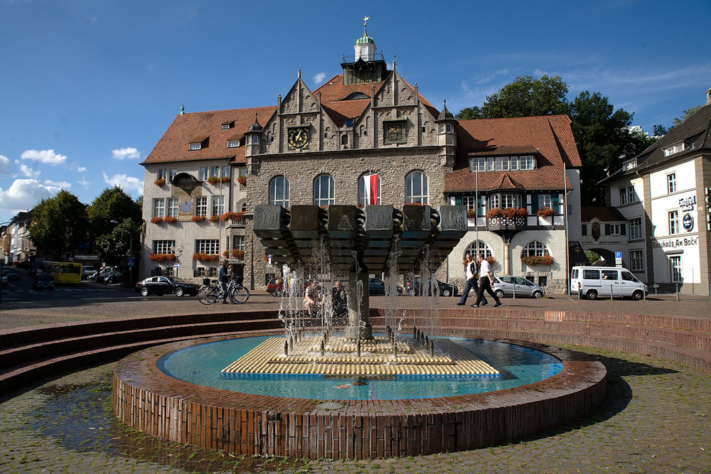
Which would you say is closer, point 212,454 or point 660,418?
point 212,454

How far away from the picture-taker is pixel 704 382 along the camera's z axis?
7.16 m

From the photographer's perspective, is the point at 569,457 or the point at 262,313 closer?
the point at 569,457

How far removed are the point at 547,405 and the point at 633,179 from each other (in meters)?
46.8

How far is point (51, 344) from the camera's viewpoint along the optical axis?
8711 mm

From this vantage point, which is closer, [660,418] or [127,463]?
[127,463]

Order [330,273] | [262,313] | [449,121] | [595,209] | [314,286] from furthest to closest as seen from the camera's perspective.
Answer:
1. [595,209]
2. [449,121]
3. [314,286]
4. [262,313]
5. [330,273]

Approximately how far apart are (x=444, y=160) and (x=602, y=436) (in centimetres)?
3541

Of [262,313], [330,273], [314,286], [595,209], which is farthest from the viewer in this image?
[595,209]

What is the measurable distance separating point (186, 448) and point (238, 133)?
46.3 m

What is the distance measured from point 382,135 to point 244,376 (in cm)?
3475

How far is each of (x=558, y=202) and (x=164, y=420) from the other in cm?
3726

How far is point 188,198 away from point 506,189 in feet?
95.6

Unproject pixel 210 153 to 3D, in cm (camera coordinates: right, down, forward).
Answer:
(-1390, -806, 4697)

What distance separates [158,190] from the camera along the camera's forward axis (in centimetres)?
4788

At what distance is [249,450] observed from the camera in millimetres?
4434

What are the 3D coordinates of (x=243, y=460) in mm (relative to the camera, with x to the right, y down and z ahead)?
(-992, 1977, 4328)

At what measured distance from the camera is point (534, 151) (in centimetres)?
3862

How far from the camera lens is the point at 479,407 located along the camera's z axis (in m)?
4.67

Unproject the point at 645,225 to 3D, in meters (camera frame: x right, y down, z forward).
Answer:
(24.95, -0.98, 42.09)

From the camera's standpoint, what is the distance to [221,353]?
905cm

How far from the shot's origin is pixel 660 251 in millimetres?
40188

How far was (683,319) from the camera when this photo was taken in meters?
10.8
